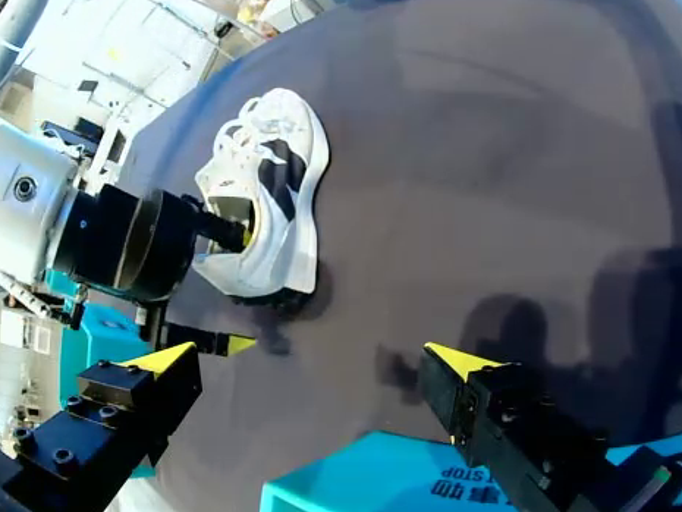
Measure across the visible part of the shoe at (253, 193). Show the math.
Physical size ≈ 12.5 cm
Opposite edges: (200, 188), (312, 200)
Size in pixels = √((312 - 200)² + (200 - 188)²) = 113 px
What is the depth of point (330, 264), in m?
0.325
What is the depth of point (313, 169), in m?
0.355
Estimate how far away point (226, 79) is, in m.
0.645
